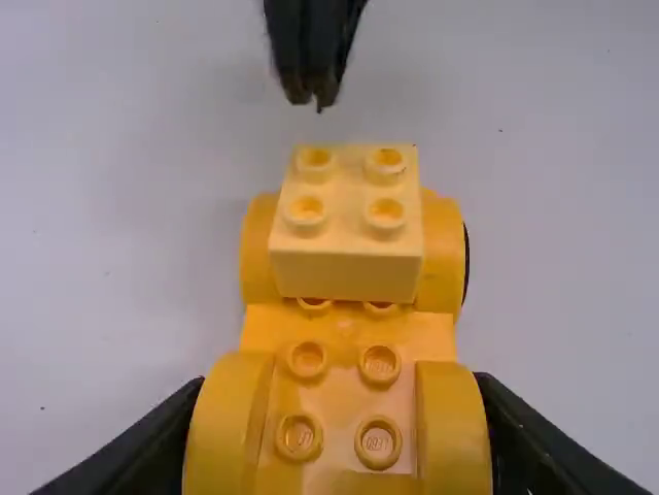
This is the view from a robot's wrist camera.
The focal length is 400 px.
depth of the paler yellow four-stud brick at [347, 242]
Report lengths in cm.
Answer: 8.5 cm
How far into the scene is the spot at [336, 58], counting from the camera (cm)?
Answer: 7.6 cm
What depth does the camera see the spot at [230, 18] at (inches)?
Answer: 8.7 in
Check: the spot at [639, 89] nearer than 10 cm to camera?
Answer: No
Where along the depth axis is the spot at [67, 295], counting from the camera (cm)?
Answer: 12.6 cm
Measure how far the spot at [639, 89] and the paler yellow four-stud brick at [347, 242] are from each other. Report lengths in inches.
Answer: 7.1 in
